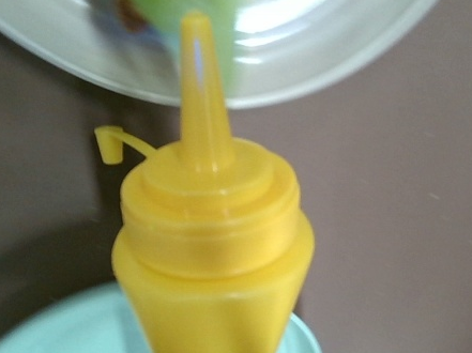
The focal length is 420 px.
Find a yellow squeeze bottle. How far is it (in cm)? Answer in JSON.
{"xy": [212, 255], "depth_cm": 10.7}
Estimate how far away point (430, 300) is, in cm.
30.0
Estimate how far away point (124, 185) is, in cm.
12.0
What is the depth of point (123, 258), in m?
0.113
